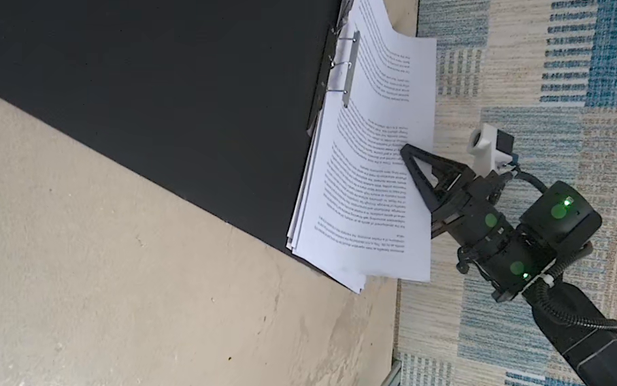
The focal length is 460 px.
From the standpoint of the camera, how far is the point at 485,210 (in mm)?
518

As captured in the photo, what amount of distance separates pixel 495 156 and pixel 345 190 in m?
0.199

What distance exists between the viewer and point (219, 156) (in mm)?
319

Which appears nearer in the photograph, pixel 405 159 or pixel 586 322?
pixel 586 322

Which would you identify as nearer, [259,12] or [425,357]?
[259,12]

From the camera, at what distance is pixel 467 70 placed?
0.754 metres

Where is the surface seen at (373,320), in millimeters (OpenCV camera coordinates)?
(94, 175, 644)

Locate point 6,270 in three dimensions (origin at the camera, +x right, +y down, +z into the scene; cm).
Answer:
(-12.9, 3.3, 19.9)

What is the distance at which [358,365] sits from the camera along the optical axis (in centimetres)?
60.5

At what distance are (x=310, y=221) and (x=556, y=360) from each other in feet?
1.731

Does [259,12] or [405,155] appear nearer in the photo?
[259,12]

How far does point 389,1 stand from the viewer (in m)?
0.605

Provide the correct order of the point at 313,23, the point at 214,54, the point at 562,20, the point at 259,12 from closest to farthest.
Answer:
the point at 214,54 < the point at 259,12 < the point at 313,23 < the point at 562,20

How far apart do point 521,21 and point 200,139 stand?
1.975ft

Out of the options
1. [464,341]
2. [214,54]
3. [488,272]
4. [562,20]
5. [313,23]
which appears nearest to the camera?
[214,54]

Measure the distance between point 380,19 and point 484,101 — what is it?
261mm

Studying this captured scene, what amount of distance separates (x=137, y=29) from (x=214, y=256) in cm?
13.9

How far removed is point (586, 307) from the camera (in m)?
0.467

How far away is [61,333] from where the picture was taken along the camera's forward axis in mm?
221

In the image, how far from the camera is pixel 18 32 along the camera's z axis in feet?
0.666

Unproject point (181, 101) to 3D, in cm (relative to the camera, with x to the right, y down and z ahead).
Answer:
(-7.5, -4.9, 28.6)

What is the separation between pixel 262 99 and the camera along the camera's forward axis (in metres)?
0.362
